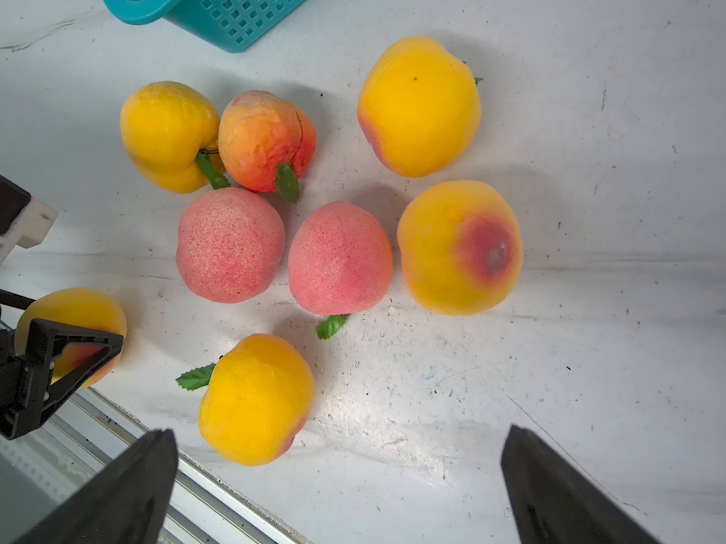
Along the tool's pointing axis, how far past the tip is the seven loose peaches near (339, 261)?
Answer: 12.1cm
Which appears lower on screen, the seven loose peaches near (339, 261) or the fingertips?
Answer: the fingertips
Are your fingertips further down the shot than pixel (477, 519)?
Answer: no
